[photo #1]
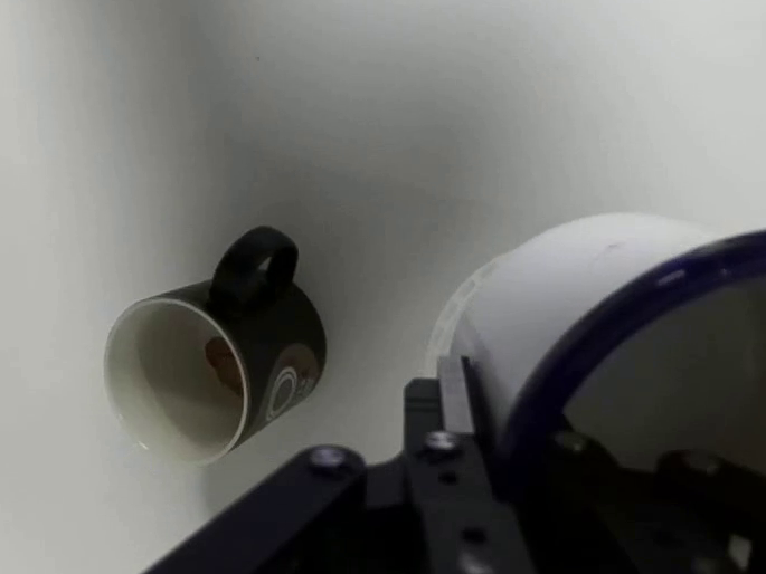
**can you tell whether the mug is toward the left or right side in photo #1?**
left

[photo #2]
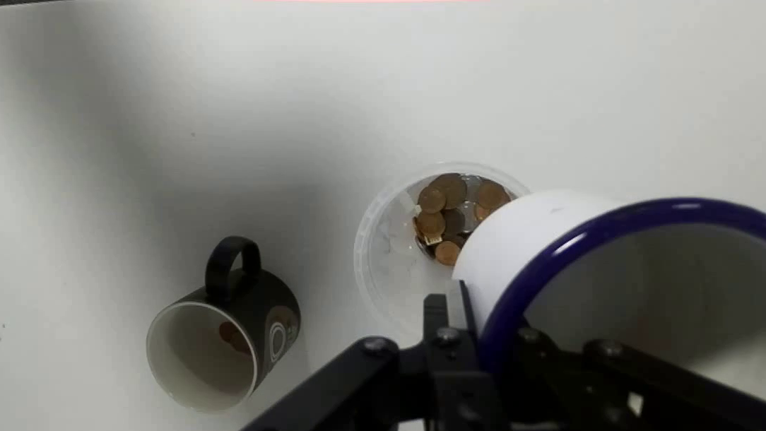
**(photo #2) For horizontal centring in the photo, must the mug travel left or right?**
left

